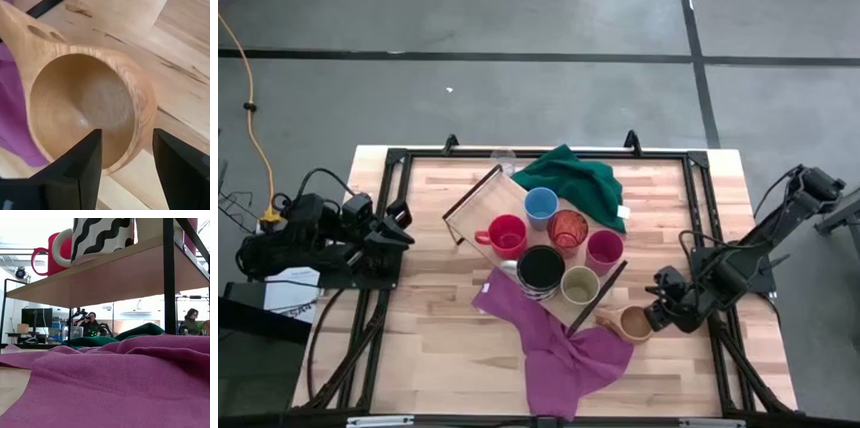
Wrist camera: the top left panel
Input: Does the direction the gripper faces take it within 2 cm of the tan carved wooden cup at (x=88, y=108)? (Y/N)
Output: N
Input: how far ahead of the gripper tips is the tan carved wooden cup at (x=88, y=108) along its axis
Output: 7.7 cm
